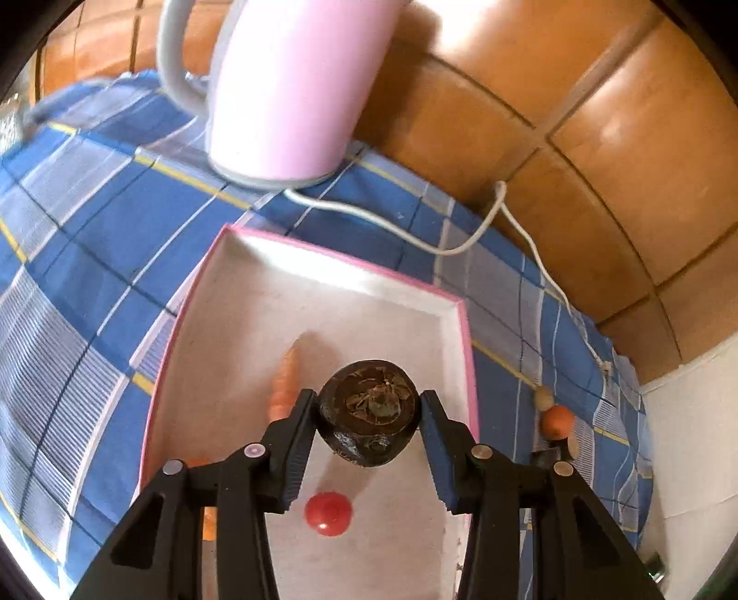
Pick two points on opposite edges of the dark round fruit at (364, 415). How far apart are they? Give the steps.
Physical size ≈ 4.0 cm
Edge pixels: (329, 447), (408, 376)
Size in pixels = √((408 - 329)² + (447 - 376)²) = 106 px
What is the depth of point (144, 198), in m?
0.167
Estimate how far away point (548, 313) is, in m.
0.327
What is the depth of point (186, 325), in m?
0.129
